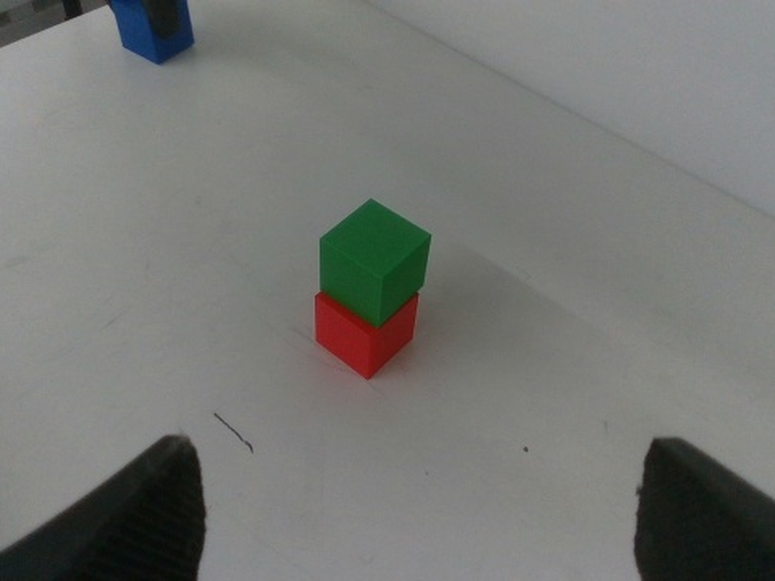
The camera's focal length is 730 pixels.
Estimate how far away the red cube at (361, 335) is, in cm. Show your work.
Physical size ≈ 6.7 cm
Endpoints: (315, 335), (411, 336)
Size in the image = √((411 − 315)² + (336 − 335)²) = 96 px
Distance from the camera = focal length × physical size ÷ size in the image = 730 × 6.7 ÷ 96 = 50.9 cm
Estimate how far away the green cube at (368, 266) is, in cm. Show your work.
Physical size ≈ 6.7 cm
Endpoints: (343, 304), (402, 217)
Size in the image = √((402 − 343)² + (304 − 217)²) = 105 px
Distance from the camera = focal length × physical size ÷ size in the image = 730 × 6.7 ÷ 105 = 46.6 cm
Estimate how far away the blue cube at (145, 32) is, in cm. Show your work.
Physical size ≈ 6.7 cm
Endpoints: (120, 32), (191, 32)
Size in the image = 191 − 120 = 71 px
Distance from the camera = focal length × physical size ÷ size in the image = 730 × 6.7 ÷ 71 = 68.9 cm
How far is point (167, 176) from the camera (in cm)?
61.5
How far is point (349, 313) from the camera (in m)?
0.468
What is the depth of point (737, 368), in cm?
52.9
